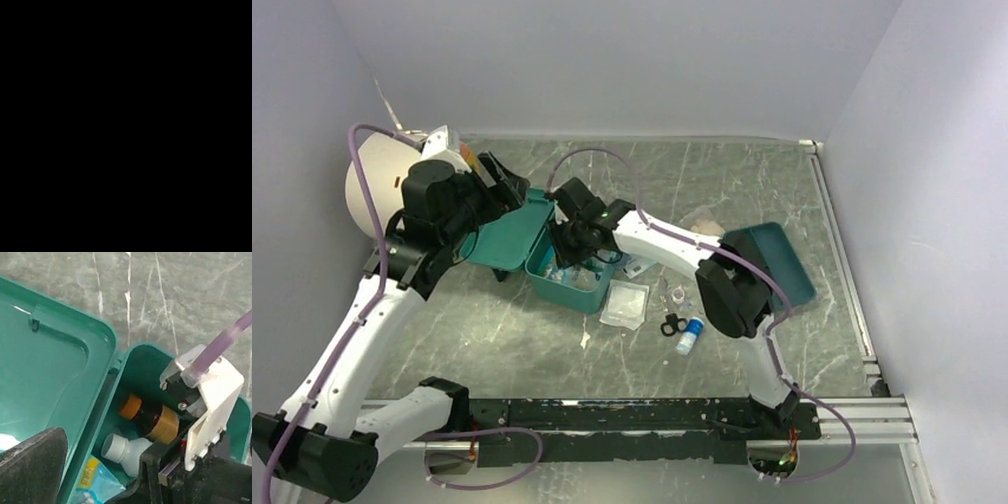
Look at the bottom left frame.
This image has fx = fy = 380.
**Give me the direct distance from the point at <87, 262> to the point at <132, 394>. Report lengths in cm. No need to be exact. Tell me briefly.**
Estimated: 20 centimeters.

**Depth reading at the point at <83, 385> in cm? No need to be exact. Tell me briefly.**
34 centimeters, roughly.

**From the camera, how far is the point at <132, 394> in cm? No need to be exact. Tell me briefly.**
Somewhere near 44 centimeters.

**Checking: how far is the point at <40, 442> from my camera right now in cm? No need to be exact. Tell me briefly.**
Around 13 centimeters.

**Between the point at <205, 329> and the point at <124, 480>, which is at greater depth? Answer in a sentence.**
The point at <205, 329> is further.

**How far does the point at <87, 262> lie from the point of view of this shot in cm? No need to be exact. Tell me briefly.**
Around 52 centimeters.

